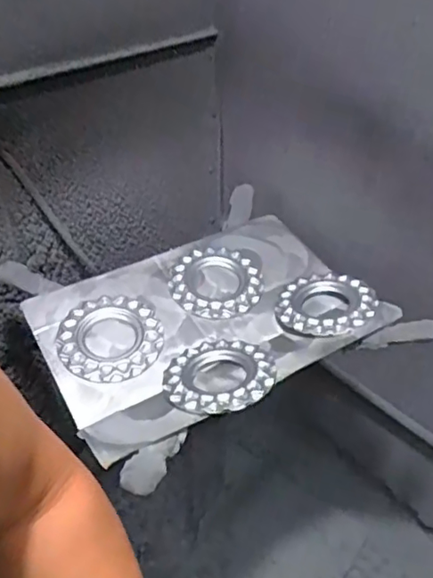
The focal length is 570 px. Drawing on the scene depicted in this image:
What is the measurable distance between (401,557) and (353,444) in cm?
29.0

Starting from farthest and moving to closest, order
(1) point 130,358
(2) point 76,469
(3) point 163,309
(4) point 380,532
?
1. (4) point 380,532
2. (3) point 163,309
3. (1) point 130,358
4. (2) point 76,469

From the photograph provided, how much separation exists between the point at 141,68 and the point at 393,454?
3.709 ft

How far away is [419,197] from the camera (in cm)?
127.5

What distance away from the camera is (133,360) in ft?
2.960

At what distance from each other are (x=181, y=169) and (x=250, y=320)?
27.86 inches

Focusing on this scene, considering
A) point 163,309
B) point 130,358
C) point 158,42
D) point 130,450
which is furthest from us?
point 158,42

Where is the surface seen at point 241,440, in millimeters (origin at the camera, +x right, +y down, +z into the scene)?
(69, 428, 1625)

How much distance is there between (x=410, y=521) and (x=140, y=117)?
4.015 feet

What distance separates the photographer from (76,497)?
1.347 feet

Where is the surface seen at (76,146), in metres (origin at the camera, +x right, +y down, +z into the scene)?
(-0.294, -0.297, 1.197)

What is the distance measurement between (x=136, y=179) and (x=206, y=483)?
2.628 feet

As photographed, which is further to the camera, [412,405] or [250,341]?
[412,405]

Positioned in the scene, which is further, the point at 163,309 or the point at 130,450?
the point at 163,309

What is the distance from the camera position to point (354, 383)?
4.685ft

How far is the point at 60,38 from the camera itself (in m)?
1.014

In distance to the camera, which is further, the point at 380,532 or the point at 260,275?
the point at 380,532

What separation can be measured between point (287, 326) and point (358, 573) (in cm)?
81.3

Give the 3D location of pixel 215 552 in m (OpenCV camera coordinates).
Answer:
(-0.003, 0.641, 1.399)

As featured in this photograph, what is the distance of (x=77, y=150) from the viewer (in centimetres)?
120.2

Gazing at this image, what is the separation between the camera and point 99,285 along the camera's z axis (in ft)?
3.367

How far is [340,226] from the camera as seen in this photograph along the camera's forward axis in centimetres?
158.5

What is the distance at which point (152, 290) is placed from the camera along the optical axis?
3.430ft
